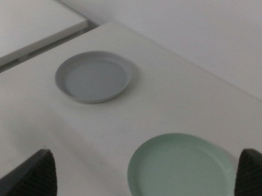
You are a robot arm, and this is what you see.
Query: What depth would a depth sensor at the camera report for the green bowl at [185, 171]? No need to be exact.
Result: Close to 53cm.
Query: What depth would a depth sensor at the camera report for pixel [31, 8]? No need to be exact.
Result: Close to 95cm.
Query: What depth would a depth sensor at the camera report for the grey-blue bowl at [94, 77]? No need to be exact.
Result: Close to 71cm.
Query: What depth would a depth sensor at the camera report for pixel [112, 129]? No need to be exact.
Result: Close to 60cm.
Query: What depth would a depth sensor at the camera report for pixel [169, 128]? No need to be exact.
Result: Close to 60cm.
